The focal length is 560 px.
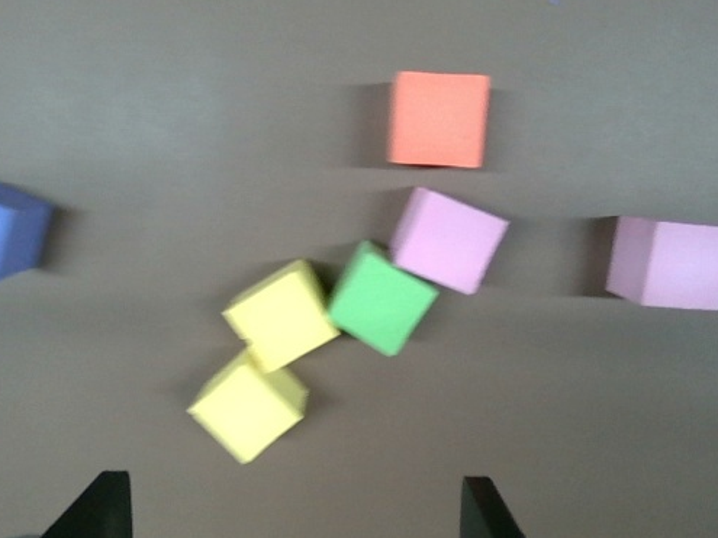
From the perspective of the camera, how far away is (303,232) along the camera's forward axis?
47.1cm

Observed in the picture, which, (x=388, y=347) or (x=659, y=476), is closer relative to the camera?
(x=388, y=347)

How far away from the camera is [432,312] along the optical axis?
19.12 inches

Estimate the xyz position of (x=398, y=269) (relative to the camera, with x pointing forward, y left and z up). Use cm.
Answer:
(42.1, -2.9, 0.0)

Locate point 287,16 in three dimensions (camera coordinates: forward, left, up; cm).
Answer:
(43.9, 5.5, 19.5)

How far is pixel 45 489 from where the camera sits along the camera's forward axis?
1.669 feet

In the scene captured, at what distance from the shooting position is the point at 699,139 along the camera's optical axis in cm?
46.4

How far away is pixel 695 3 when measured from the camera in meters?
0.445

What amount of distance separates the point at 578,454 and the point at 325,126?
1.201 feet

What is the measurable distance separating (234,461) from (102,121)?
1.043 feet

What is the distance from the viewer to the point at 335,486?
51.4 cm

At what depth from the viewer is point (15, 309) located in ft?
1.563

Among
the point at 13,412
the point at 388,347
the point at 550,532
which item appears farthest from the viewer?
the point at 550,532

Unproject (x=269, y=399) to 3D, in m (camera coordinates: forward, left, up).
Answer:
(0.433, 0.070, -0.102)

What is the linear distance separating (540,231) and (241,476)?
1.129 feet

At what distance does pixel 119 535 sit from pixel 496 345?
39.7 centimetres

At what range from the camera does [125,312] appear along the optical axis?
0.479 metres

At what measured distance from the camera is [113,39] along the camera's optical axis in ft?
1.438

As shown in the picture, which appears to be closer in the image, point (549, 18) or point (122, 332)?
point (549, 18)

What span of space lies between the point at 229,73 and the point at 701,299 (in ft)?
1.305

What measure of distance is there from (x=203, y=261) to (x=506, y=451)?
31.9cm

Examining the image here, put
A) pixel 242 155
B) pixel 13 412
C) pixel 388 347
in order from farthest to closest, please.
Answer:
pixel 13 412
pixel 242 155
pixel 388 347
